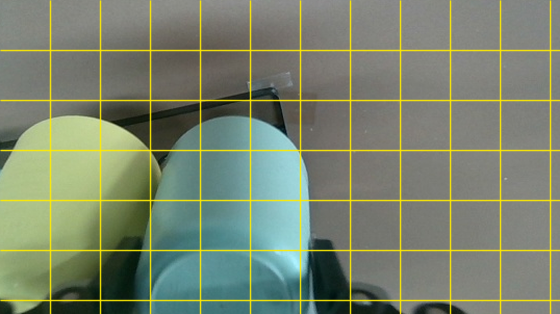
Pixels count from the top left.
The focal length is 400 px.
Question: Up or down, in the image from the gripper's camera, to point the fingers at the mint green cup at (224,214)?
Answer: Up.

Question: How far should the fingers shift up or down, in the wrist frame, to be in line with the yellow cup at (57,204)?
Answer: 1.0 in up.

